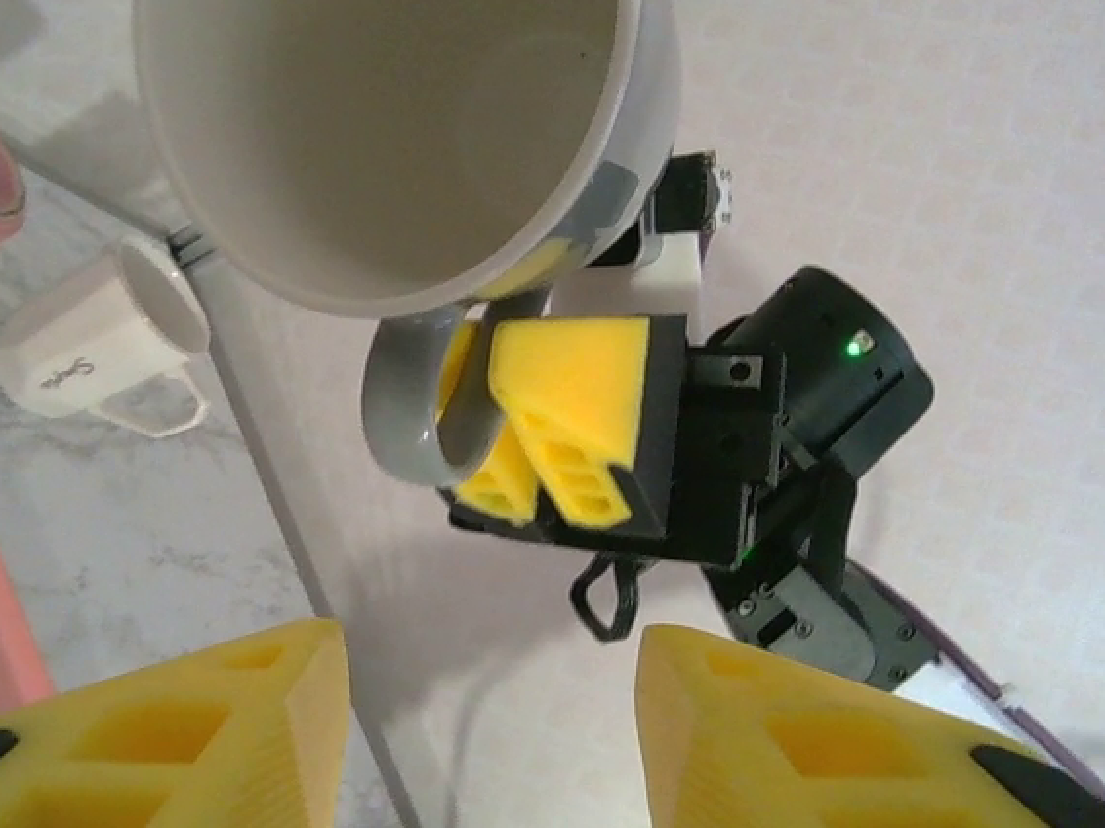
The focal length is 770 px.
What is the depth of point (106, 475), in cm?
51.7
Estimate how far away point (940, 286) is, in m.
0.695
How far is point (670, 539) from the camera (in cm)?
20.9
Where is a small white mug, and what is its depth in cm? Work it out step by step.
Position in the image: (100, 338)
Endpoints: (39, 415), (198, 301)
Span in the image = √((198 - 39)² + (415 - 301)²) = 196 px
Actual span ≈ 12.1 cm
Distance = focal length × actual span / span in the image = 770 × 12.1 / 196 = 47.5 cm
